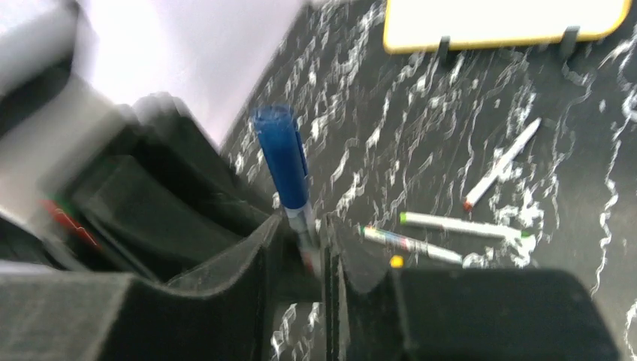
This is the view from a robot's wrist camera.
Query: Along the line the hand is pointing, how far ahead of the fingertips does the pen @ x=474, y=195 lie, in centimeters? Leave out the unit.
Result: 13.7
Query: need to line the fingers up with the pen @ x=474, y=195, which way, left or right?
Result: right
